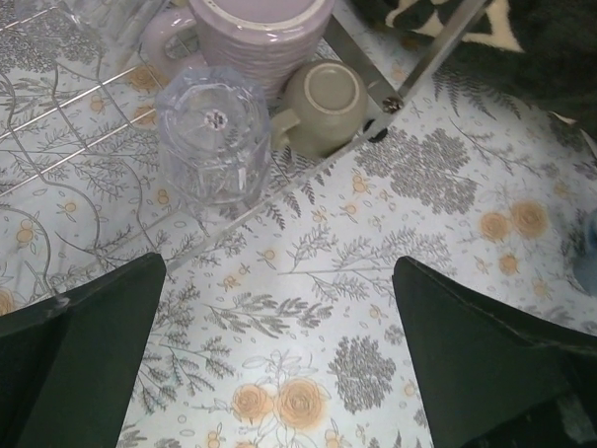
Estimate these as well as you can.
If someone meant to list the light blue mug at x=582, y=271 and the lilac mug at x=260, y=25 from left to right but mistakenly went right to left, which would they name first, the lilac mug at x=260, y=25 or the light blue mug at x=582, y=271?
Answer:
The light blue mug.
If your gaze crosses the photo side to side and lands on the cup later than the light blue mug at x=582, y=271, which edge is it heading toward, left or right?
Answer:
Left.
